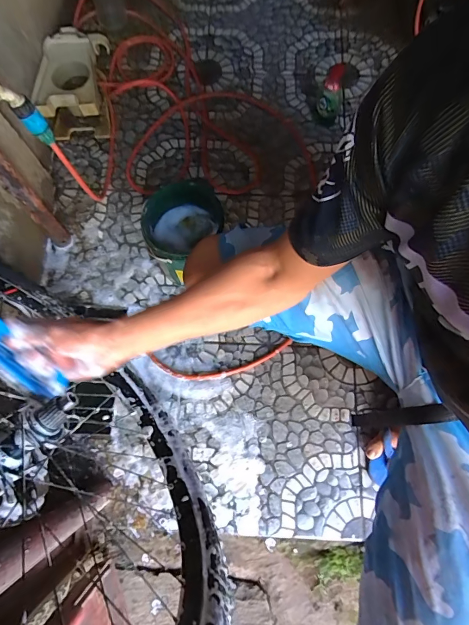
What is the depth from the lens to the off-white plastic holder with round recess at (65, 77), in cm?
96.4
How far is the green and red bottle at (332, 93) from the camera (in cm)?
93.0
